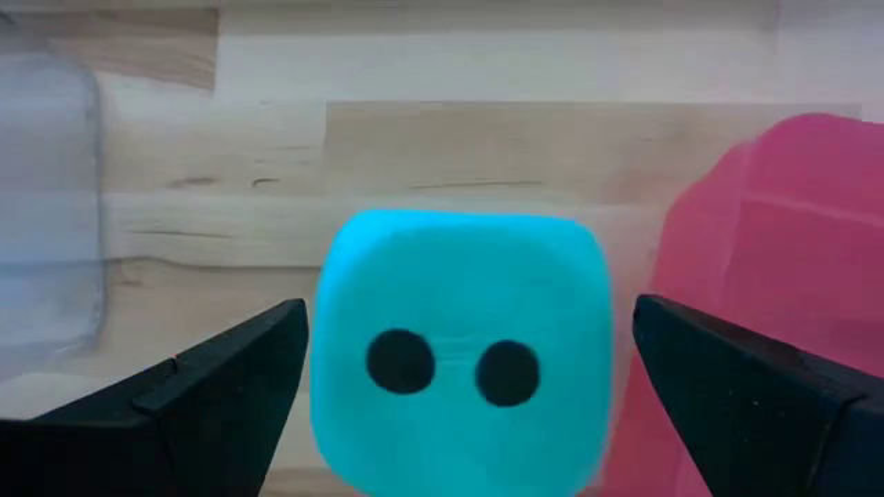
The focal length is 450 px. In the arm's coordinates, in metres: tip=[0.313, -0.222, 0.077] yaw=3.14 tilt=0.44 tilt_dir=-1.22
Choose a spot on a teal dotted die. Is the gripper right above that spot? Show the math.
Teal dotted die: pixel (462, 361)
Where the gripper would land: (486, 320)
Error right in the picture ≈ -0.007 m
Error up in the picture ≈ -0.010 m
Picture right, in the arm's axes = (cos(yaw), sin(yaw)) = (cos(3.14), sin(3.14)) = (-1.000, 0.002)
Picture up, in the arm's axes = (-sin(yaw), cos(yaw)) = (-0.002, -1.000)
Move = error right · picture right + error up · picture up = -0.007 · (-1.000, 0.002) + (-0.010) · (-0.002, -1.000) = (0.007, 0.010) m
Goal = tip + move = (0.313, -0.222) + (0.007, 0.010) = (0.320, -0.212) m
Distance to move = √(0.007² + 0.010²) = 0.012 m
Lined up (within 0.02 m)? 0.012 < 0.02, so yes
